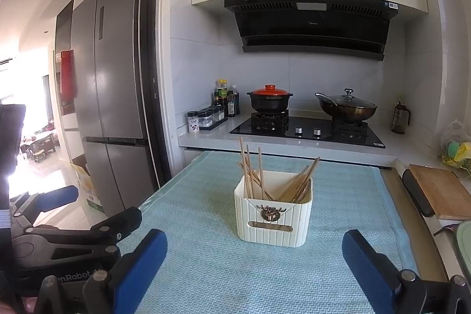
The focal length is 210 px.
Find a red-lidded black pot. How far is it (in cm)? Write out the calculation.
Pixel: (271, 100)
Endpoints: (250, 98), (288, 98)
Size in the image = 288 − 250 = 38 px
Physical size ≈ 20.1 cm
Depth = focal length × physical size / size in the image = 210 × 20.1 / 38 = 111.1 cm
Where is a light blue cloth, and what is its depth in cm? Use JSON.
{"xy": [227, 306], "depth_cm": 31.8}
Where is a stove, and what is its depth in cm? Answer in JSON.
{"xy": [273, 125], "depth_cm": 109.2}
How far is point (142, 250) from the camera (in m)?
0.09
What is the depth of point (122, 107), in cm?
97.3
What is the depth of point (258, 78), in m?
1.33
